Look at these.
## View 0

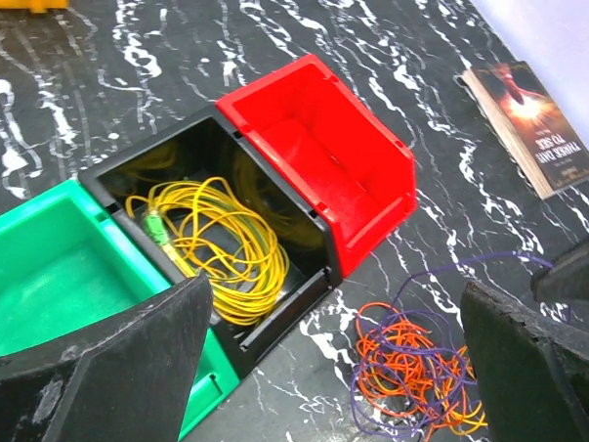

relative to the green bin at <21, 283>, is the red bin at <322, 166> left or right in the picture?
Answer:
right
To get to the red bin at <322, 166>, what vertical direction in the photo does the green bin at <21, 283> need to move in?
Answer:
up
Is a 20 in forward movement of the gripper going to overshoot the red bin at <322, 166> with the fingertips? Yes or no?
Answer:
Yes.
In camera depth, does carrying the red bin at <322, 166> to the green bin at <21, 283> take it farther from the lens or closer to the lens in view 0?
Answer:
closer
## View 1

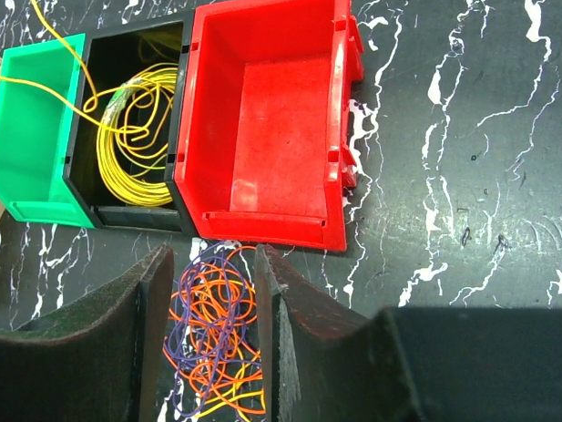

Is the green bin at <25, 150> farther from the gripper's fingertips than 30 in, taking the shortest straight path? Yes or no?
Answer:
No.
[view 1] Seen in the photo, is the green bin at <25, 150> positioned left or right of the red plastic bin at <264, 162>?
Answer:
left
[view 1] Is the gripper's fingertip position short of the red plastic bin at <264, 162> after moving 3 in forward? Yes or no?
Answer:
Yes.
